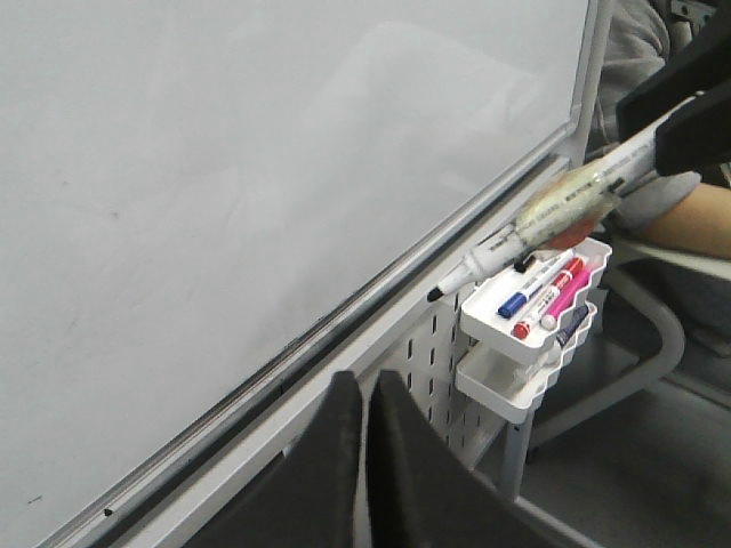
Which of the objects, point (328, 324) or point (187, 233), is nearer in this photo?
point (187, 233)

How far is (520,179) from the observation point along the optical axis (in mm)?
585

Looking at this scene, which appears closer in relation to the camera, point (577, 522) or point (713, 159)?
point (713, 159)

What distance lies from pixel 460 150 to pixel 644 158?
0.223 metres

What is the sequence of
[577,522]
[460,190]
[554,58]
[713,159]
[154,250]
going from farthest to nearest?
[577,522]
[554,58]
[460,190]
[154,250]
[713,159]

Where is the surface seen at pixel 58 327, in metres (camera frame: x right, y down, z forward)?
(-0.116, 0.029, 0.215)

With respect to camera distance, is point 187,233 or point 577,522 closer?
point 187,233

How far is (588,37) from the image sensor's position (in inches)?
21.73

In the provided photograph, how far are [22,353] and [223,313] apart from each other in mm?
93

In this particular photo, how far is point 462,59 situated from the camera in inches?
15.01

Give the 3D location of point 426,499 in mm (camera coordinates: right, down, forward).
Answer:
(7, 31, 70)

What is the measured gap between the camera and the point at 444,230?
1.466 feet

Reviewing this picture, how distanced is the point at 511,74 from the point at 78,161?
349mm

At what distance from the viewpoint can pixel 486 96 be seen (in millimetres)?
429

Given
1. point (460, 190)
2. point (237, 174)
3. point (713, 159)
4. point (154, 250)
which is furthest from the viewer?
point (460, 190)

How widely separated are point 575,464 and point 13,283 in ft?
4.082

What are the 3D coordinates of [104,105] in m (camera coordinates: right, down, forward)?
(-0.092, -0.051, 0.200)

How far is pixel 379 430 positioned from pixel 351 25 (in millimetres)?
241

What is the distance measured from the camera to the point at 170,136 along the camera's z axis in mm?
225

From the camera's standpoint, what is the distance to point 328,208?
1.050 feet

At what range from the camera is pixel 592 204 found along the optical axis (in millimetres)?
215

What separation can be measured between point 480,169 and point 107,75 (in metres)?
0.327

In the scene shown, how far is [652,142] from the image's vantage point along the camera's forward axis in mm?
210
